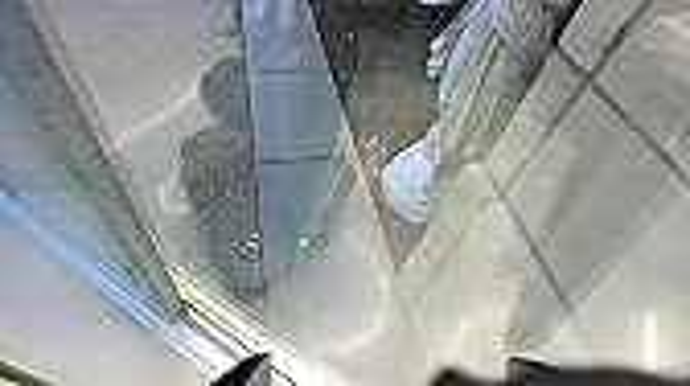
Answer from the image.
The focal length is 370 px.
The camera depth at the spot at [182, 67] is thirty-one centimetres.
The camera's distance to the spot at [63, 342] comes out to one hundred twelve centimetres.
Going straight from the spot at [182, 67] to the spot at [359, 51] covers sixteen centimetres.
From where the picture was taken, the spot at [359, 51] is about twenty-six centimetres away.
